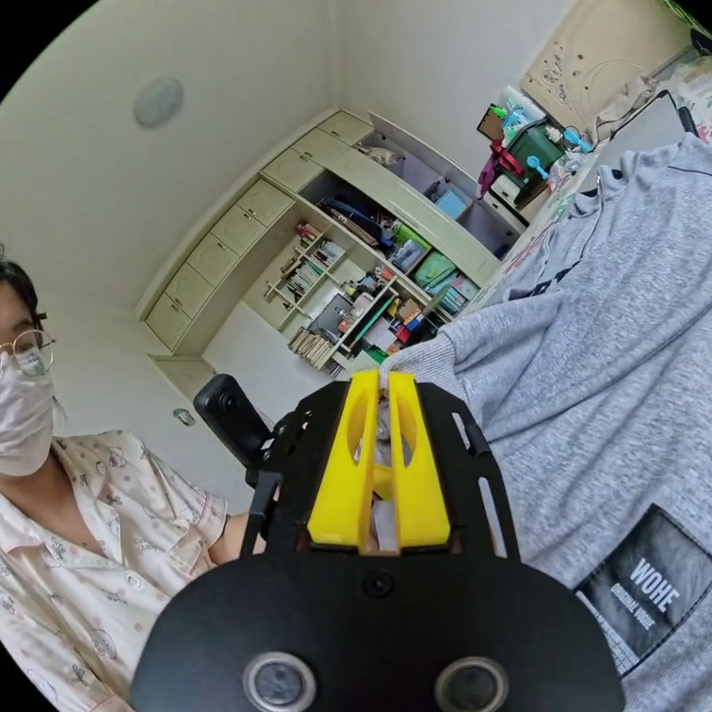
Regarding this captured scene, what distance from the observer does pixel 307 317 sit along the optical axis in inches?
184.20

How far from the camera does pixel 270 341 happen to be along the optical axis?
181.67 inches

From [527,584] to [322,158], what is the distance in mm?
5155

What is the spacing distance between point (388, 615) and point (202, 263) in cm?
493.7

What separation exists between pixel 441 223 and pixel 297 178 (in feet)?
8.103

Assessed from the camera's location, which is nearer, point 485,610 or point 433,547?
point 485,610

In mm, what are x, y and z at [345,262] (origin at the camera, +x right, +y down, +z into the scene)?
(-211, -1697, 4724)

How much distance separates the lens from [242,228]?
3956 millimetres

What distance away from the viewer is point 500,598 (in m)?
0.034

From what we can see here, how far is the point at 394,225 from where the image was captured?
4121 mm

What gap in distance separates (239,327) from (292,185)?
8.510ft

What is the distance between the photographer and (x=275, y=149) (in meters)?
3.769

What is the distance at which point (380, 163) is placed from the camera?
394.4cm

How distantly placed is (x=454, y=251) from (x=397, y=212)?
1.097 metres

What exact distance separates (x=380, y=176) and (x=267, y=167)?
1.927m

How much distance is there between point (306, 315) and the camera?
4654mm

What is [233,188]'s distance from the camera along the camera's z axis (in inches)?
147.83

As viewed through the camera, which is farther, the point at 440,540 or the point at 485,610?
the point at 440,540

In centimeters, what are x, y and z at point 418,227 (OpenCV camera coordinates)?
(95.5, -205.4, 393.1)

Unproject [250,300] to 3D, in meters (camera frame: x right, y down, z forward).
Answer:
(-1.947, -1.024, 4.703)
